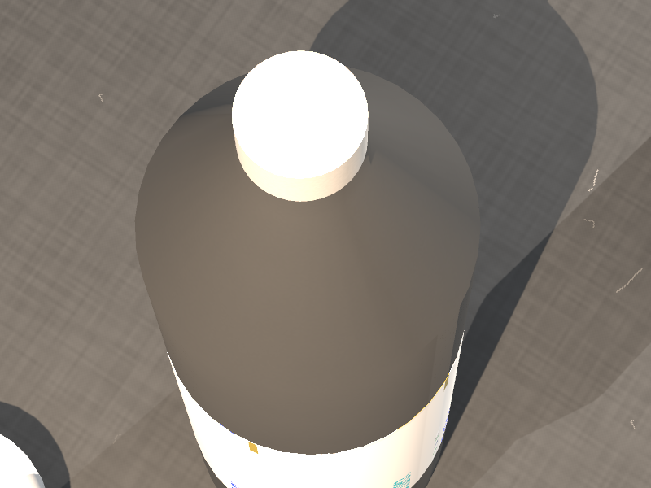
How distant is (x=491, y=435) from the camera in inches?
30.43

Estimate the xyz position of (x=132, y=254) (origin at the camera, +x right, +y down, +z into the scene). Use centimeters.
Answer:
(-7.1, 0.4, 79.4)

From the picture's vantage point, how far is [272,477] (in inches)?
25.80

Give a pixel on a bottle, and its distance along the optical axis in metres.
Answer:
[311, 275], 0.511 metres

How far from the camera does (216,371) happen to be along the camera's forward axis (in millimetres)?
546

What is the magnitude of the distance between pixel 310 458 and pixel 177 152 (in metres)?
0.119

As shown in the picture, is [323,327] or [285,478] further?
[285,478]

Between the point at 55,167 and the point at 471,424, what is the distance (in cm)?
18.0

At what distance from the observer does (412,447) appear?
0.660 metres

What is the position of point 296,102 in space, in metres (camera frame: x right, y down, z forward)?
(-0.006, -0.031, 0.479)

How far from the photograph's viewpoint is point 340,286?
51.5 centimetres

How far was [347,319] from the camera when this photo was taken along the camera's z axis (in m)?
0.523

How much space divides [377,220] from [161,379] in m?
0.286

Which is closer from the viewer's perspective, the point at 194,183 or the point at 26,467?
the point at 194,183

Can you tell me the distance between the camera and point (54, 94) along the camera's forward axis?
2.668 feet

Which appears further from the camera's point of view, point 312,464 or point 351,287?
point 312,464

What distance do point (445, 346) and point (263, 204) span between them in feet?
0.308

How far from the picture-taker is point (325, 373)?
0.536 metres
